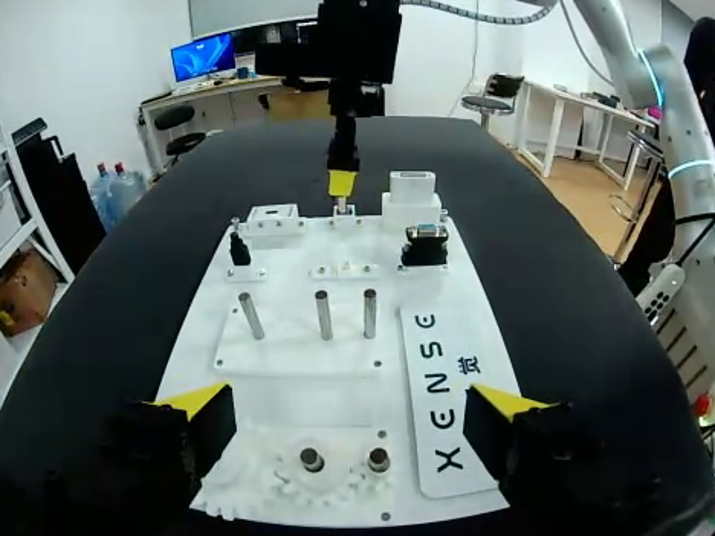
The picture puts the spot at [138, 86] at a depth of 191.2 cm.
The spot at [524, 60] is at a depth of 216.5 cm.
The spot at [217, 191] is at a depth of 44.6 cm.
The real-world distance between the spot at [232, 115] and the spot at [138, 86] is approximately 95.9 cm.
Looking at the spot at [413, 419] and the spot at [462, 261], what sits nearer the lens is the spot at [413, 419].
